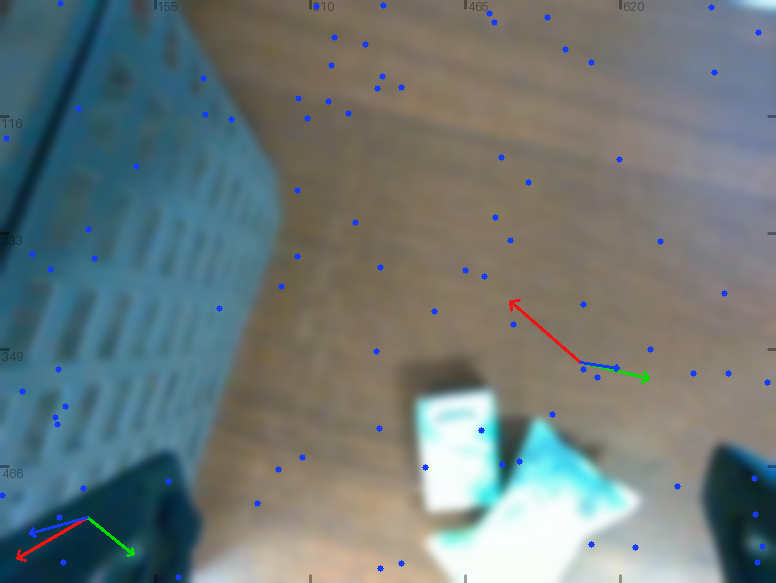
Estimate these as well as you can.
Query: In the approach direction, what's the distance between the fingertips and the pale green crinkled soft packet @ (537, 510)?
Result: About 18.0 centimeters, forward only.
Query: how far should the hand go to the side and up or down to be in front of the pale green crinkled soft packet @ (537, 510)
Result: 6.0 centimeters to the right and 21.3 centimeters down in the gripper frame.
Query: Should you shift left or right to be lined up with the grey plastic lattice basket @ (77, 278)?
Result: Confirmed: left.
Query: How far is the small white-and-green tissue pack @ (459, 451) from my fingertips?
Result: The gap is 26.4 centimeters.
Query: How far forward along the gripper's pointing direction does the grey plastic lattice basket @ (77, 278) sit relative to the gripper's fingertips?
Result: About 9.1 centimeters along the axis.
